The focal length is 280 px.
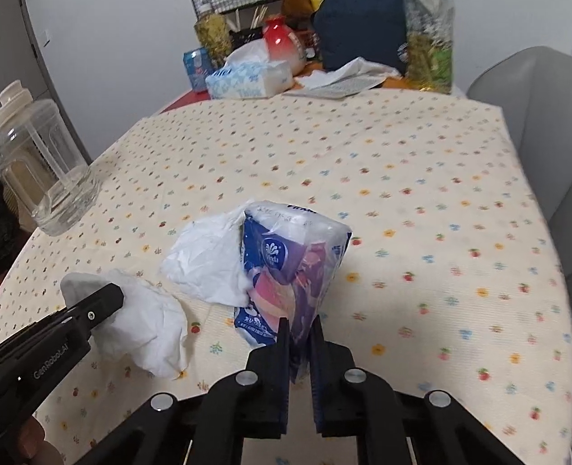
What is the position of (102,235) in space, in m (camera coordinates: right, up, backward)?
(-0.207, 0.000, -0.262)

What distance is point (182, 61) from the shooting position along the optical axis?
0.844 m

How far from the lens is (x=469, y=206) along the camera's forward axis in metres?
0.196

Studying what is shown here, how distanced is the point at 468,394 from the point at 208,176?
29.6 centimetres

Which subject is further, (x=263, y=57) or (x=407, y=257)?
(x=263, y=57)

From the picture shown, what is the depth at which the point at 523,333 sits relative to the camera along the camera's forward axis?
0.116 m

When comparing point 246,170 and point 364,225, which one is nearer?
point 364,225

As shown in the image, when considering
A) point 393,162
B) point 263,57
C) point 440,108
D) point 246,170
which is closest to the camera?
point 393,162

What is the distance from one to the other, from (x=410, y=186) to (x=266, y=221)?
0.152 metres

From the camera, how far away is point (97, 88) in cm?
98.6

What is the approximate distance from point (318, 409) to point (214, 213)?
204 millimetres

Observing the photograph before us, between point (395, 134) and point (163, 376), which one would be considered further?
point (395, 134)

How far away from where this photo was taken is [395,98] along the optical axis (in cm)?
35.6

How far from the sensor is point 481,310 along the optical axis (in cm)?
13.6

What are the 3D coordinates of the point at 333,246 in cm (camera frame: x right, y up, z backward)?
(2.1, -0.6, -12.3)

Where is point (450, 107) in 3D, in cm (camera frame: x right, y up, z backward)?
(23.7, 18.8, -32.5)

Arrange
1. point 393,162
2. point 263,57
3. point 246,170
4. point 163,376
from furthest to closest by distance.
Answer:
point 263,57
point 246,170
point 393,162
point 163,376

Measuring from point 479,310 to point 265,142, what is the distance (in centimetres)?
28.1

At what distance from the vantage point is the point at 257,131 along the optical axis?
13.60 inches

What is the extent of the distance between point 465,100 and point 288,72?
12.17 inches

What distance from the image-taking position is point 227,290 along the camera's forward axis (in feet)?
0.467

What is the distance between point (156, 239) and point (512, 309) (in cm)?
28.9

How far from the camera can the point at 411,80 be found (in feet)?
1.321
